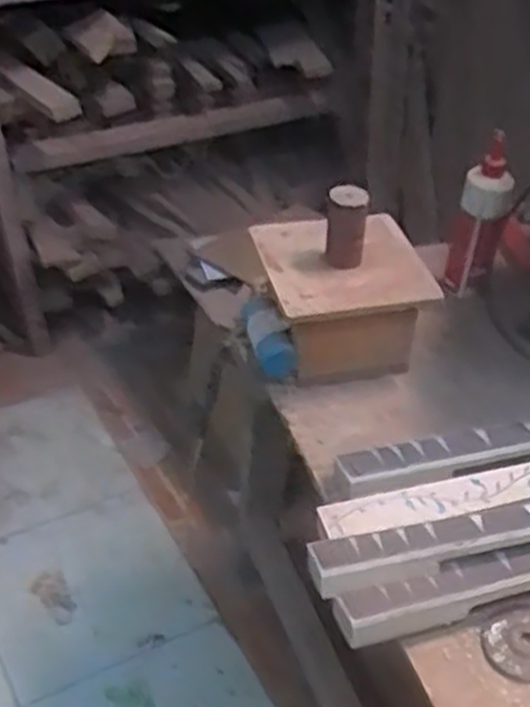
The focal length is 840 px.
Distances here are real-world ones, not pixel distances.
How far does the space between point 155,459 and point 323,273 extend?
3.283 feet

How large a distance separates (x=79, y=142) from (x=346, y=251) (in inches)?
43.53

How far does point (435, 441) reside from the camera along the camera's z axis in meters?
0.970

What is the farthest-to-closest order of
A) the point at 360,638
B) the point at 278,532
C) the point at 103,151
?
the point at 103,151
the point at 278,532
the point at 360,638

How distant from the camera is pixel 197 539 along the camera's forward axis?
5.926ft

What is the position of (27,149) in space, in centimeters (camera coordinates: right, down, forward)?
(-51.2, -43.3, 198.1)

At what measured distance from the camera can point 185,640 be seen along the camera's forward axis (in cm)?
157.7

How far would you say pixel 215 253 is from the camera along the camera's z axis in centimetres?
189.0

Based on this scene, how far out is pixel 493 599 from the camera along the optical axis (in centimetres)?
80.9

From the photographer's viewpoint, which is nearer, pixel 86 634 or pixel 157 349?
pixel 86 634

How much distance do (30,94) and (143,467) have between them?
80.8 centimetres

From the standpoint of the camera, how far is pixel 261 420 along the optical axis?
1.736 meters

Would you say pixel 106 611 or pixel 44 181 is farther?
pixel 44 181

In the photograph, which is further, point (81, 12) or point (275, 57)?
point (275, 57)

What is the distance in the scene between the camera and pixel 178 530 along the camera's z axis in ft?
5.995

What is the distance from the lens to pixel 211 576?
5.755 ft

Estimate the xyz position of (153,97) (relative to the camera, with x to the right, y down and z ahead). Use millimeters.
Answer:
(-241, -560, 2013)

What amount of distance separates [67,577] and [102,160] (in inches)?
37.30

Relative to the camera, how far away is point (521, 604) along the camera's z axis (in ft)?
2.696

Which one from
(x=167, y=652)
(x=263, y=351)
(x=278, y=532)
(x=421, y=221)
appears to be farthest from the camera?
(x=421, y=221)

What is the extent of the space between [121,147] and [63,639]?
1.096 meters

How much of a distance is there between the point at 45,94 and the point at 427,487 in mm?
1330

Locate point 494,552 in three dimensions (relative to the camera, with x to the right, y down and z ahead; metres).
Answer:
(0.236, 0.204, 0.832)
